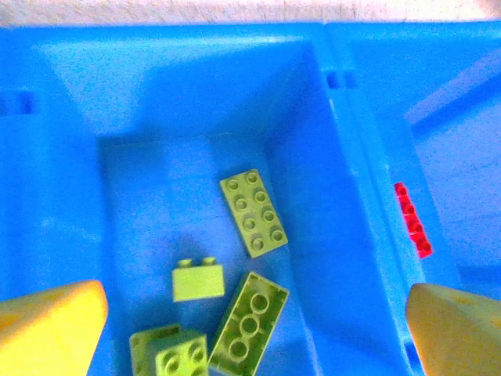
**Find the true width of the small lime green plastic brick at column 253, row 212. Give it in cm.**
about 3.1 centimeters

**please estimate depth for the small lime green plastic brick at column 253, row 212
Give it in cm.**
about 23.1 centimeters

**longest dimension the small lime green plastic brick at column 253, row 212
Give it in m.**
about 0.063 meters

